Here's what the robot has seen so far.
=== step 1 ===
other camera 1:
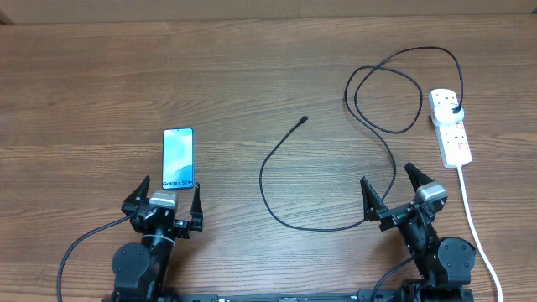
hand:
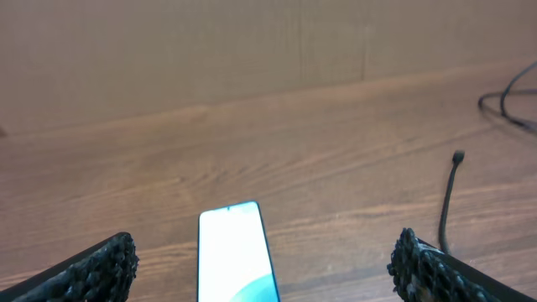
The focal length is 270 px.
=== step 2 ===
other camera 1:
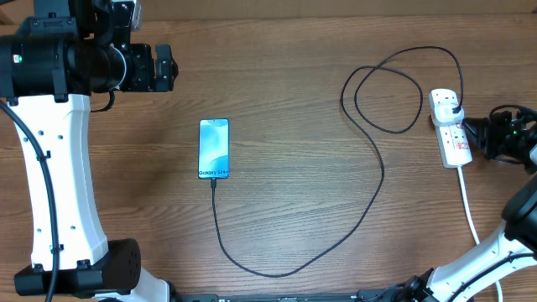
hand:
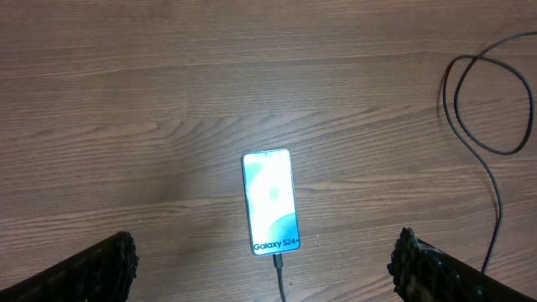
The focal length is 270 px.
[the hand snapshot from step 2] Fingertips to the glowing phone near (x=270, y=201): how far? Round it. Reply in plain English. Close to 33 cm.
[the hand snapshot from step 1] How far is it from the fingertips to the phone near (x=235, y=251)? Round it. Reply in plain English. Something like 21 cm.
